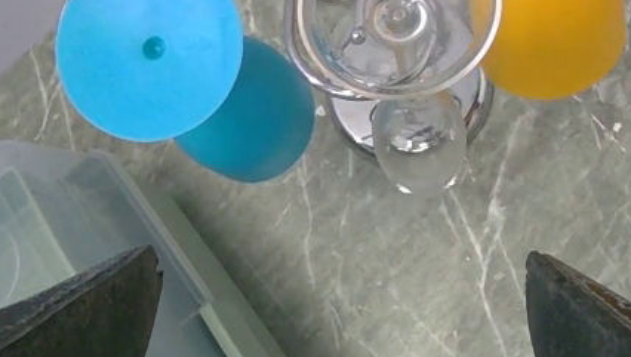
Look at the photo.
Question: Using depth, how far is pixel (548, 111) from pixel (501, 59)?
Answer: 22.1 centimetres

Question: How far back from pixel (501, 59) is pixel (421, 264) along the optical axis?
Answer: 20.6 centimetres

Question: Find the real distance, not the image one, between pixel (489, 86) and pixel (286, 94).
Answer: 24.5 centimetres

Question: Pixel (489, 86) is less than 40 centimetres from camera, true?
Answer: no

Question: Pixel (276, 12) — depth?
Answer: 63.1 centimetres

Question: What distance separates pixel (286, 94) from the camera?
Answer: 36.6 centimetres

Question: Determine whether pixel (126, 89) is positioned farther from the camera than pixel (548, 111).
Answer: no

